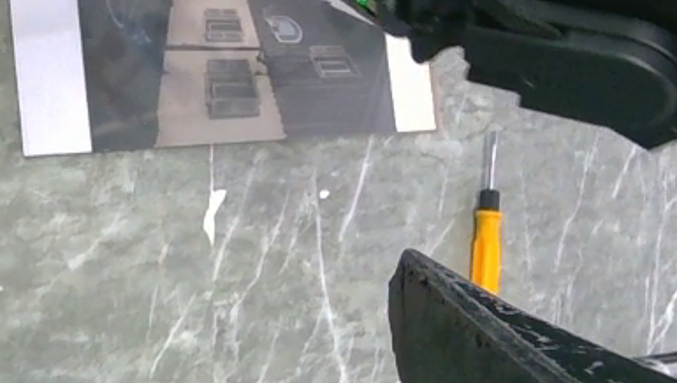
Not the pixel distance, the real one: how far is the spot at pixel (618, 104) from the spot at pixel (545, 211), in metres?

~0.445 metres

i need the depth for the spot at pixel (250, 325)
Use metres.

~0.454 metres

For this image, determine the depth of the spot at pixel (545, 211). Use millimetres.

~645 millimetres

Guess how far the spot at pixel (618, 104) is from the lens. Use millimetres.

~211 millimetres

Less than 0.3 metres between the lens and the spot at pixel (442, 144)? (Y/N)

N

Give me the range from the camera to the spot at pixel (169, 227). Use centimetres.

~42.1 centimetres

